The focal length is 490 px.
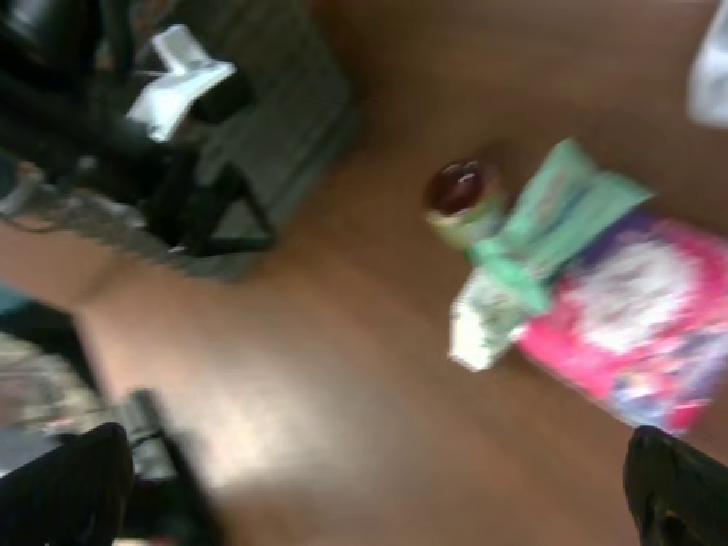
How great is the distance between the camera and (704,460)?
0.075 meters

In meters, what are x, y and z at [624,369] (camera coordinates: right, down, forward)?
(0.171, 0.063, 0.318)

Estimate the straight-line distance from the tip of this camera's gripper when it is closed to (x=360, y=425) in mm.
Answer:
399

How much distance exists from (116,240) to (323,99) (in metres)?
0.307

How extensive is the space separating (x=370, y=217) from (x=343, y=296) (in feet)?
0.347

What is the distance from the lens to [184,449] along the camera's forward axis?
0.597 metres

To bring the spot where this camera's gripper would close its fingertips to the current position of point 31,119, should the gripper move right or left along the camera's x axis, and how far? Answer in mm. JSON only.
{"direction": "left", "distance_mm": 186}

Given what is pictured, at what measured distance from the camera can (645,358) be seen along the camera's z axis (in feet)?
1.024

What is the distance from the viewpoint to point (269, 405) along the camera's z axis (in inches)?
21.82

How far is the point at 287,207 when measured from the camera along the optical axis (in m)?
0.696

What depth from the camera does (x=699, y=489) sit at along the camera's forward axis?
0.072 m

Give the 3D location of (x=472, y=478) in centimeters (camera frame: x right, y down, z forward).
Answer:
(8.8, 16.7, 39.6)

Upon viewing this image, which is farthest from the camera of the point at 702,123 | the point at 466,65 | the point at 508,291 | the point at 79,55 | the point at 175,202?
the point at 466,65

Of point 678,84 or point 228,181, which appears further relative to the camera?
point 678,84

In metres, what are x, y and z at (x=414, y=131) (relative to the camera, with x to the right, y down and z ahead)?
(0.066, -0.182, 0.630)

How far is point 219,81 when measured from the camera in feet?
1.100

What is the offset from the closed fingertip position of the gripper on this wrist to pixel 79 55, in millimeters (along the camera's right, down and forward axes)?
(-162, -157, 183)

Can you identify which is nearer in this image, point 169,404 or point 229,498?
point 229,498

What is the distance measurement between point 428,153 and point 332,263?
17.6 centimetres

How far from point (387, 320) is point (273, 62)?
324 mm

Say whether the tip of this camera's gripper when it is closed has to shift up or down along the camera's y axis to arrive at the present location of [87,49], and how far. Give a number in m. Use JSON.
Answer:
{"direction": "up", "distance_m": 0.161}

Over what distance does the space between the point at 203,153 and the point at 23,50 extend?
30.9cm

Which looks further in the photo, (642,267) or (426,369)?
(426,369)

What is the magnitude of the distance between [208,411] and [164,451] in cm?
6.8

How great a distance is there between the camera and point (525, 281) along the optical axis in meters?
0.367

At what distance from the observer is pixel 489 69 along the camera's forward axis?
60.8cm

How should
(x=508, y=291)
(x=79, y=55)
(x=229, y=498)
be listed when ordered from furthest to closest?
(x=229, y=498) > (x=508, y=291) > (x=79, y=55)
